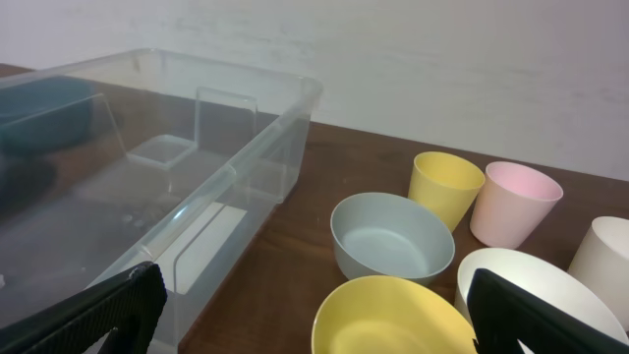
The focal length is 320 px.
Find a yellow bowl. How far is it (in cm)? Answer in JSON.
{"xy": [383, 316], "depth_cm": 26.3}
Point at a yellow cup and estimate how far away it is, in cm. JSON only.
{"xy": [455, 175], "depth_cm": 37.4}
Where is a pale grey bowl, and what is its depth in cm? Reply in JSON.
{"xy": [394, 241], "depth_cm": 35.7}
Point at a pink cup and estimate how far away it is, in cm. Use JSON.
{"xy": [532, 187], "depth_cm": 35.7}
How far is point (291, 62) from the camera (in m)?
0.58
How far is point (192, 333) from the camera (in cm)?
24.8
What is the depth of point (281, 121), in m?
0.29
